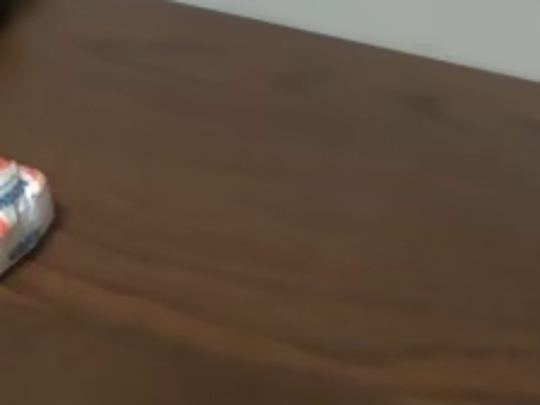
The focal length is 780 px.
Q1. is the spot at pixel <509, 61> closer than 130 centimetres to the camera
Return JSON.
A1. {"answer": true}

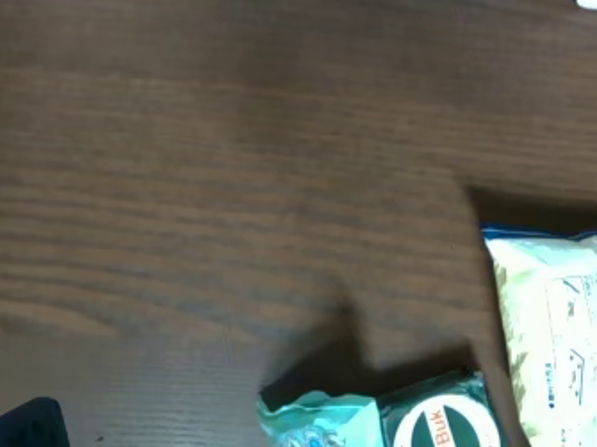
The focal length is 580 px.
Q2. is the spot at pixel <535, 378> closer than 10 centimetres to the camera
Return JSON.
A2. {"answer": false}

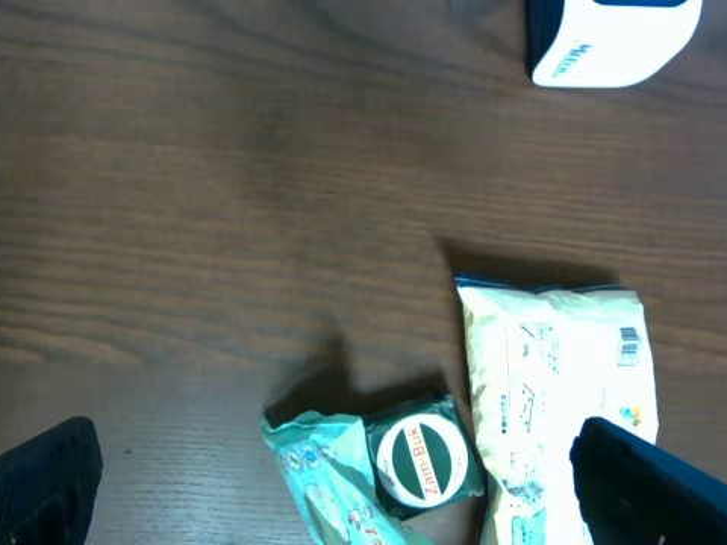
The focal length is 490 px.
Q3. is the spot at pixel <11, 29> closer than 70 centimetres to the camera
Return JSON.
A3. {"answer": true}

